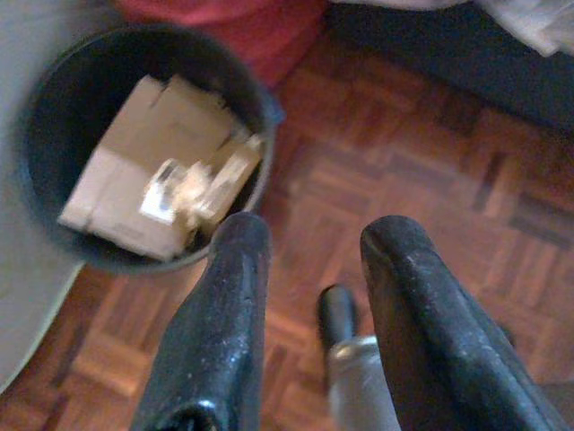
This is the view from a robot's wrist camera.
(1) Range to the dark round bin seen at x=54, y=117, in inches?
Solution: Around 18.6 inches
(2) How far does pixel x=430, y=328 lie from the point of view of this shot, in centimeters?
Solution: Around 6.1 centimeters
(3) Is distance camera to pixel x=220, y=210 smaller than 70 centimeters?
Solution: Yep
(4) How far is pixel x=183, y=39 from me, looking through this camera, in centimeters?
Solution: Around 44.6 centimeters
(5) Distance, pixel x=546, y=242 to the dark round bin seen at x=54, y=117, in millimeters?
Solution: Around 846 millimeters
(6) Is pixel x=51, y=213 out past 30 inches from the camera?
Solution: Nope
